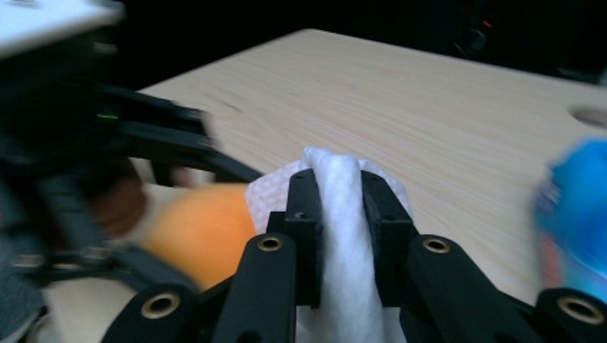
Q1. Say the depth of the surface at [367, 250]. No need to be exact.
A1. about 3 inches

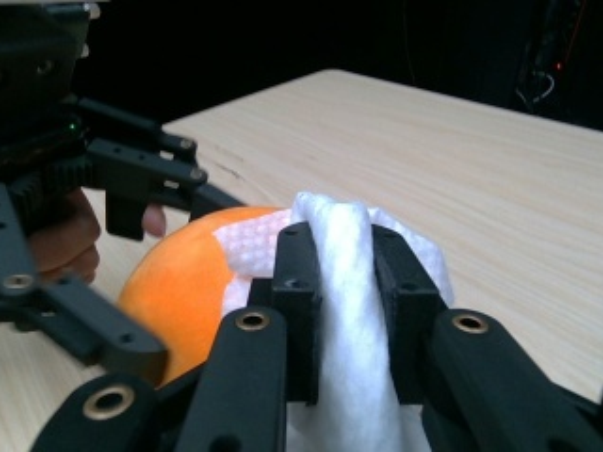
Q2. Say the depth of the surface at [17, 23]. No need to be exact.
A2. about 5 inches

